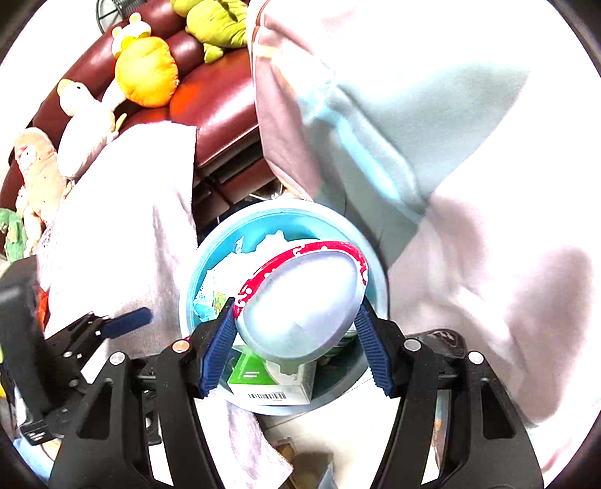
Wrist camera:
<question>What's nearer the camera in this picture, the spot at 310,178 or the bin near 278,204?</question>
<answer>The bin near 278,204, I think.</answer>
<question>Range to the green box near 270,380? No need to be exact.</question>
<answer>Maybe 7 inches.</answer>
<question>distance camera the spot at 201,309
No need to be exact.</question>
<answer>10 inches or so.</answer>
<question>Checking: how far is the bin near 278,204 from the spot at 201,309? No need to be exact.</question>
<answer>6 inches or so.</answer>
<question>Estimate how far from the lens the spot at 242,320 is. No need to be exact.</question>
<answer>The depth is 4 inches.</answer>
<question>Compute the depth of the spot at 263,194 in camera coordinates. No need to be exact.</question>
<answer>31 inches from the camera.</answer>
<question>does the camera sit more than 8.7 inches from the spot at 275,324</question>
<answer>No</answer>
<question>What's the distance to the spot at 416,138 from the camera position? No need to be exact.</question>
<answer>The depth is 3 inches.</answer>
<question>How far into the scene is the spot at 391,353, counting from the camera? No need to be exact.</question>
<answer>Roughly 3 inches.</answer>
